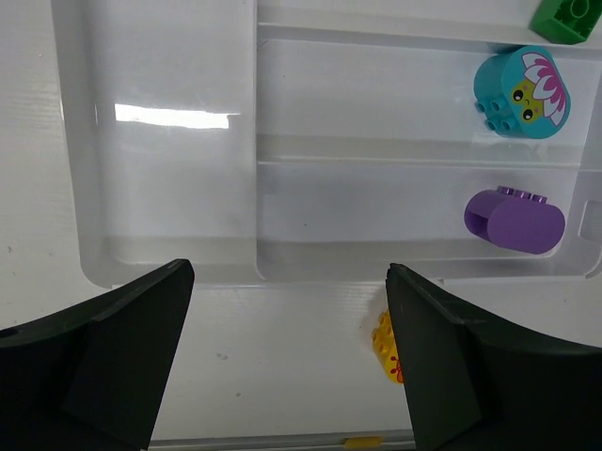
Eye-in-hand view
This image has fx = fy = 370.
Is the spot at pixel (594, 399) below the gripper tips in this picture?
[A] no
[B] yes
B
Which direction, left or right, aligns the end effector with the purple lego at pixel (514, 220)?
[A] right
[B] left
A
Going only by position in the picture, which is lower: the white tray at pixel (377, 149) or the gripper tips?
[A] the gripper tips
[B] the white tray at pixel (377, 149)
A
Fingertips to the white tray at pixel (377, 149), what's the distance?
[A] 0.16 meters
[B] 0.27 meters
A
